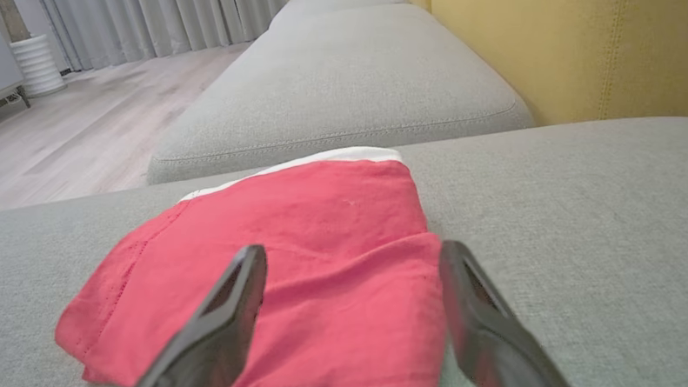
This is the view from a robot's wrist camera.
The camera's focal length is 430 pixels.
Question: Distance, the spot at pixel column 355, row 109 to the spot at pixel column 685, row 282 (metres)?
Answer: 0.447 m

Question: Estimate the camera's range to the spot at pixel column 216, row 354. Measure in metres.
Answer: 0.075 m

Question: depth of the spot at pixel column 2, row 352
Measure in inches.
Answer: 8.8 in

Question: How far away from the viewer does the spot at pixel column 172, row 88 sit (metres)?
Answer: 2.507 m

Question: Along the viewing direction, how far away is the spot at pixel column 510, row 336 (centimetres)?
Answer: 7.7 cm

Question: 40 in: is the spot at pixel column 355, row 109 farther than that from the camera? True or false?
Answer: False

